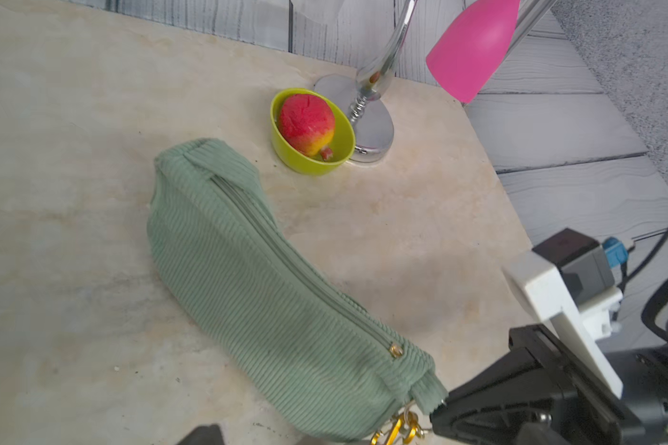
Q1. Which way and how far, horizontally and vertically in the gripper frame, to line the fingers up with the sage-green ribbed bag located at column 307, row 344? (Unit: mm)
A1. It's 41 millimetres left and 81 millimetres down.

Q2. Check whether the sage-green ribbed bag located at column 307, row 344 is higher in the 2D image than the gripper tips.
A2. Yes.

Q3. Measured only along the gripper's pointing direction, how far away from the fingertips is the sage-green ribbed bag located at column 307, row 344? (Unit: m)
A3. Still 0.126 metres.

